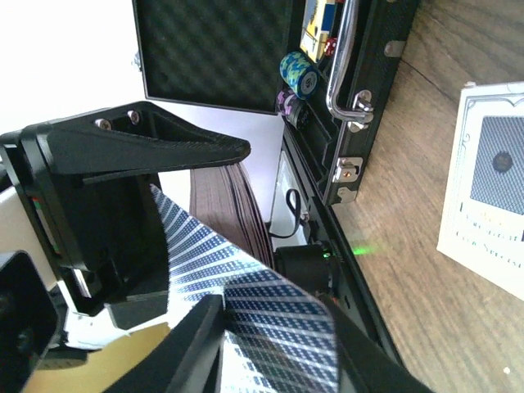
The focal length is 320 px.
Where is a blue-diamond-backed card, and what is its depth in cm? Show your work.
Position in the image: (481, 235)
Edge pixels: (480, 87), (480, 274)
Size in the image = 274 - 87 = 187 px
True size ≈ 8.9 cm
Distance = focal length · true size / size in the image = 320 · 8.9 / 187 = 15.2 cm
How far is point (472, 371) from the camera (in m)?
0.184
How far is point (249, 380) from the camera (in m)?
0.092
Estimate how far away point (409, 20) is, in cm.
22.1
